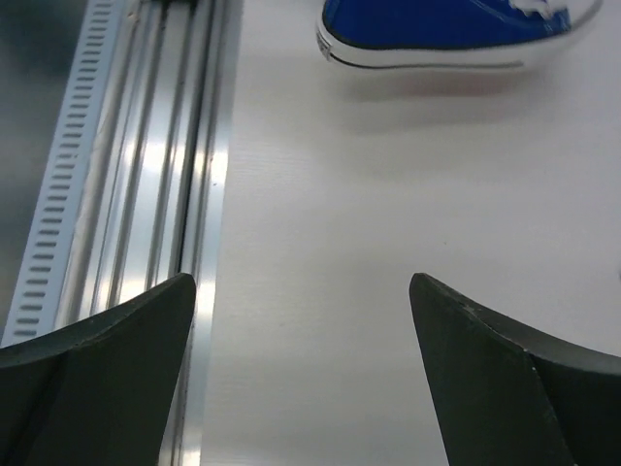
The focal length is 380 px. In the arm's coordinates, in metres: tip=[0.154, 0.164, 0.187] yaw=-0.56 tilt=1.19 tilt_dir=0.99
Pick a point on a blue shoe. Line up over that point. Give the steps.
Blue shoe: pixel (464, 34)
Where the gripper would land: (292, 326)
Error right in the picture ≈ 0.130 m
Error up in the picture ≈ 0.217 m
Picture right, in the arm's axes = (cos(yaw), sin(yaw)) = (cos(-0.56), sin(-0.56)) = (0.847, -0.531)
Picture up, in the arm's axes = (-sin(yaw), cos(yaw)) = (0.531, 0.847)
Move = error right × picture right + error up × picture up = 0.130 × (0.847, -0.531) + 0.217 × (0.531, 0.847) = (0.225, 0.115) m
Target = tip + move = (0.154, 0.164) + (0.225, 0.115) = (0.379, 0.279) m
Length of the move = √(0.225² + 0.115²) = 0.253 m
Lined up already (within 0.02 m)? 0.253 ≥ 0.02, so no
